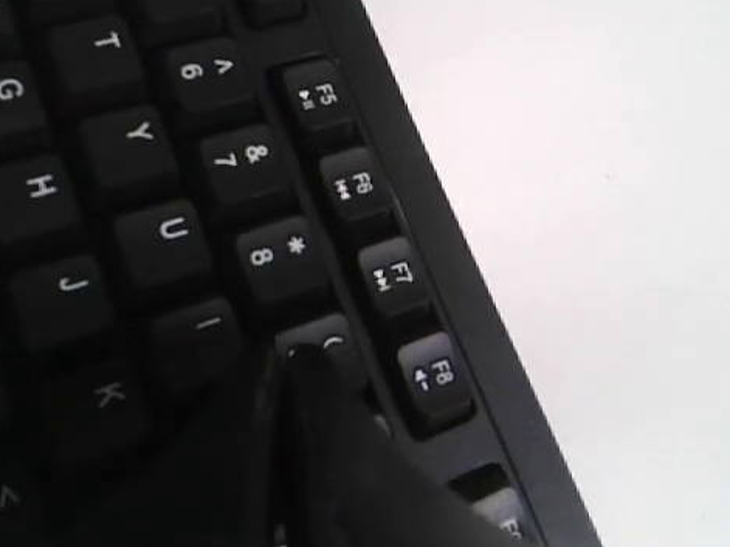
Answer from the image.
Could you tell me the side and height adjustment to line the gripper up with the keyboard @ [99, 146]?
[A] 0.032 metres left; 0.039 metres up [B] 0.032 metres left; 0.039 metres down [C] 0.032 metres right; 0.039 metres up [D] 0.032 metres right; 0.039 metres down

A

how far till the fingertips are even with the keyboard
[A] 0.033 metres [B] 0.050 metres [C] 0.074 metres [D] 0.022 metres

A

